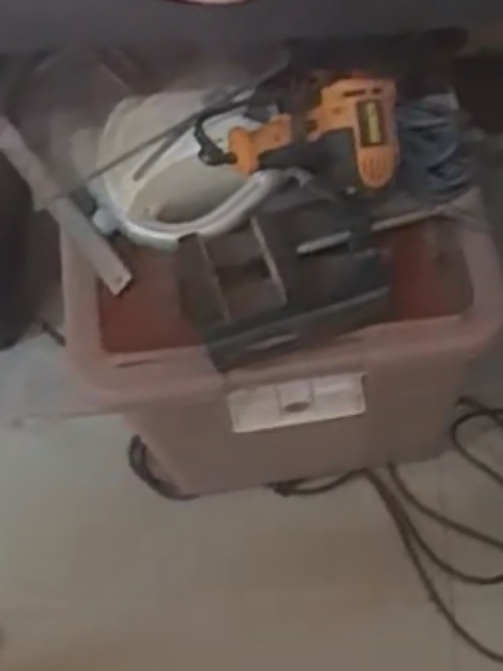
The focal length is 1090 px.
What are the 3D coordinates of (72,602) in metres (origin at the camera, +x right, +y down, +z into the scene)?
(-0.217, 0.323, 1.328)

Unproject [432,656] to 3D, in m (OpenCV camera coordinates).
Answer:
(0.211, 0.372, 1.256)

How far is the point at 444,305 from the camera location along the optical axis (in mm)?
1017

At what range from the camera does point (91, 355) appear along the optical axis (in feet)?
3.410

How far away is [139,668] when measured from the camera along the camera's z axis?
4.200 feet

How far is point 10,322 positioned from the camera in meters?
1.436

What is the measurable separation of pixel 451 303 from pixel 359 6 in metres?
0.325

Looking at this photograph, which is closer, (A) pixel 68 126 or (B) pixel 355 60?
(B) pixel 355 60

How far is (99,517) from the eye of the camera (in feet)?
4.553

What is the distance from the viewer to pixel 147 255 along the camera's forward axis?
3.552ft

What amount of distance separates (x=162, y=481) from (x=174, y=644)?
206 mm

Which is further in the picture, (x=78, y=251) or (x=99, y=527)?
(x=99, y=527)

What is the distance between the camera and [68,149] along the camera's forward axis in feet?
3.694

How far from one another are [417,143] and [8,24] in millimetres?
456

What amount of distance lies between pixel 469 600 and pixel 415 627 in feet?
0.236

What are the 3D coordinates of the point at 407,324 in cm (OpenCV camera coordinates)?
(14.8, -1.0, 102.0)

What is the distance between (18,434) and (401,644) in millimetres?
571

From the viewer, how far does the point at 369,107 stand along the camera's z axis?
3.455 feet

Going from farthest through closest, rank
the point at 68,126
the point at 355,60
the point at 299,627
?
the point at 299,627
the point at 68,126
the point at 355,60

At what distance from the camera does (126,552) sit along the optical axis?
53.30 inches

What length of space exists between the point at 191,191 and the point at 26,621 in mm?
584

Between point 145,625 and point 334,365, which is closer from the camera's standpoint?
point 334,365

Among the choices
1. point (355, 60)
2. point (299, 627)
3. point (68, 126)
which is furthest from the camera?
point (299, 627)
